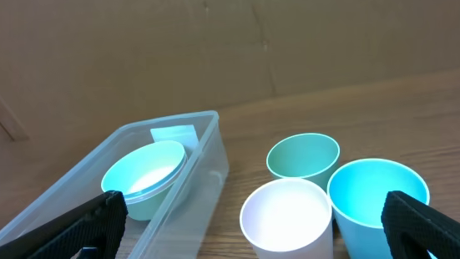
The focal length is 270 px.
In the eye-in-hand camera, how far vertically is the white cup @ (287, 210) from the gripper's approach line, in meters? Round it. Tell me briefly. Answer: The white cup @ (287, 210) is 0.11m down.
Looking through the gripper camera, what's the vertical distance between the gripper's aim line and the container @ (166, 237), in meters? Round it. Tell me briefly. Answer: Roughly 0.14m down.
Do you need to move left to be aligned with the container @ (166, 237)? Answer: Yes
How far do I need to slide sideways to line up with the white cup @ (287, 210), in meters? Round it. Tell me briefly. Answer: My estimate is 0.03m to the right.
Lateral offset direction of the green cup @ (304, 155) relative to the TCP: left or right? Tell me briefly. Answer: Right, judging by the image.
